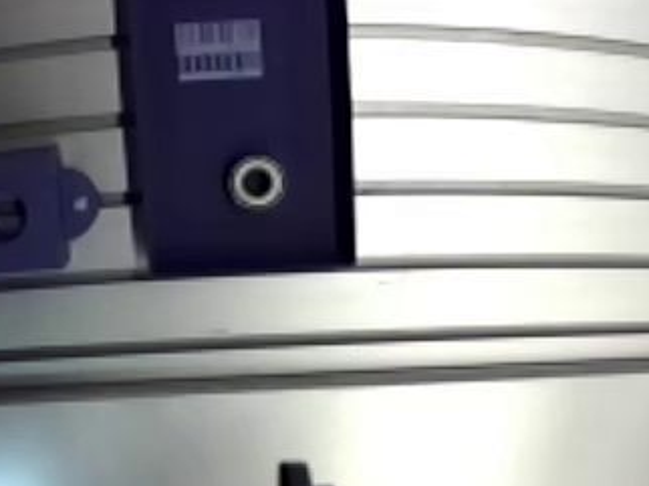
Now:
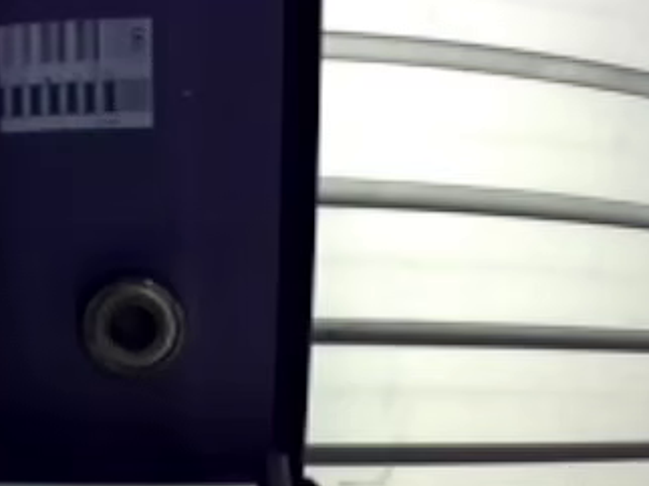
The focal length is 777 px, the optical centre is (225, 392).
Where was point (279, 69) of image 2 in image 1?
[328, 43]
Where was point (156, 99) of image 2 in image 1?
[263, 61]
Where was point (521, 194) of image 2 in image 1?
[466, 105]
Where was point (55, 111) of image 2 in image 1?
[209, 69]
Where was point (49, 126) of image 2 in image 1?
[206, 77]
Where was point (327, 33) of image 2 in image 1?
[352, 24]
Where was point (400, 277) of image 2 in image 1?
[402, 154]
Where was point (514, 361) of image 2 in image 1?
[475, 203]
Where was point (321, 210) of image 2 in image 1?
[354, 118]
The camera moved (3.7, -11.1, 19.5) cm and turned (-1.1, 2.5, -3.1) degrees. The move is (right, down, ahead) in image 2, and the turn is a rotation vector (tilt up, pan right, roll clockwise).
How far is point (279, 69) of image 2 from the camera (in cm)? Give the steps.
Same point in image 1: (328, 43)
Lens distortion: too large to triangulate
Depth ~ 22.7 cm
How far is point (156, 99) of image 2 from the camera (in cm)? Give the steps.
Same point in image 1: (263, 61)
Lens distortion: too large to triangulate
Depth ~ 23.1 cm
